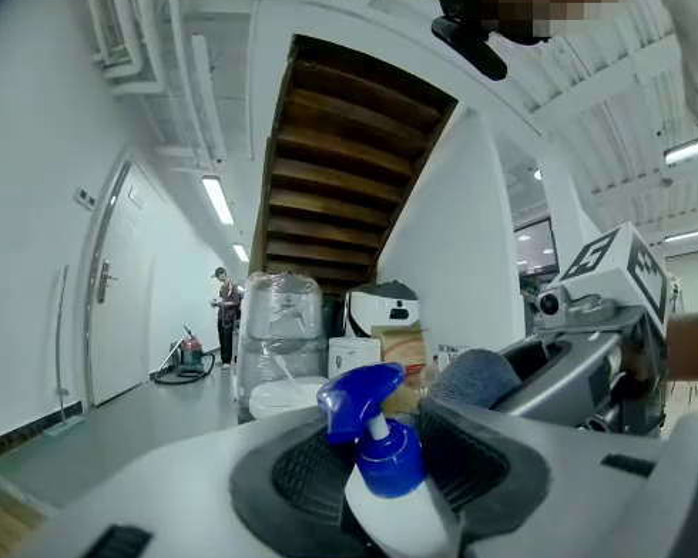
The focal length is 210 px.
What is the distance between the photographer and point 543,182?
1439mm

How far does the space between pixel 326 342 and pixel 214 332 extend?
11.942ft

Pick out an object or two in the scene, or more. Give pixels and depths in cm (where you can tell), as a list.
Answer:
- cloth (473, 376): 9.4 cm
- soap dispenser (402, 510)

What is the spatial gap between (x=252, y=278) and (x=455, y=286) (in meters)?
1.371

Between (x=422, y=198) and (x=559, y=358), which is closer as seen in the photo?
(x=559, y=358)

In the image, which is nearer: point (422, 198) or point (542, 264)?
point (422, 198)

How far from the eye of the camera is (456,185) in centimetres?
147.7

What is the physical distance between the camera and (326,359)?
139.9 centimetres

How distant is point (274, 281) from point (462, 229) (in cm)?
133.8

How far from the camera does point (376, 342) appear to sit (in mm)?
1138

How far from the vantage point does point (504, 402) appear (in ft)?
0.256

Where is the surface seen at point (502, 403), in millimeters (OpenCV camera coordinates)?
(74, 61, 79)

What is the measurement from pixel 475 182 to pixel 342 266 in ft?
5.684

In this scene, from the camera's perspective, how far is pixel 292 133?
150.2cm

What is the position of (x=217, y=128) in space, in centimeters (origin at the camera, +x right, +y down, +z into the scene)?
(-117.0, -129.6, 158.2)

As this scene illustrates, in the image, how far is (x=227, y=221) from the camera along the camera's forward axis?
3.166 meters

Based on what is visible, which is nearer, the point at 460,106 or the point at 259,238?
the point at 460,106

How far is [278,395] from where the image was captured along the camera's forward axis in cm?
93.5
